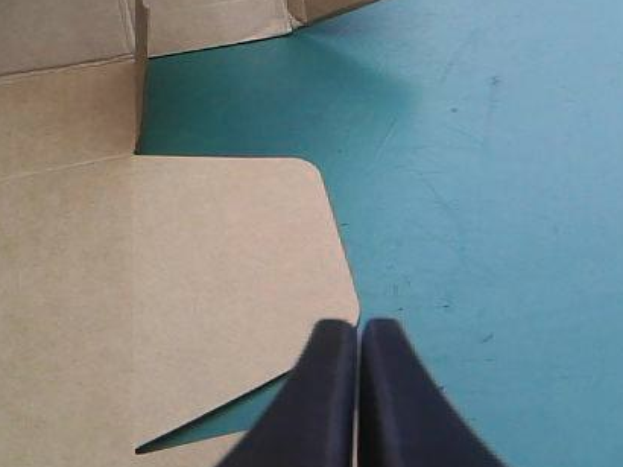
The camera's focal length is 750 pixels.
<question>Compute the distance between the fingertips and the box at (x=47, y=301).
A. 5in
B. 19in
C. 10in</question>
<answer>C. 10in</answer>
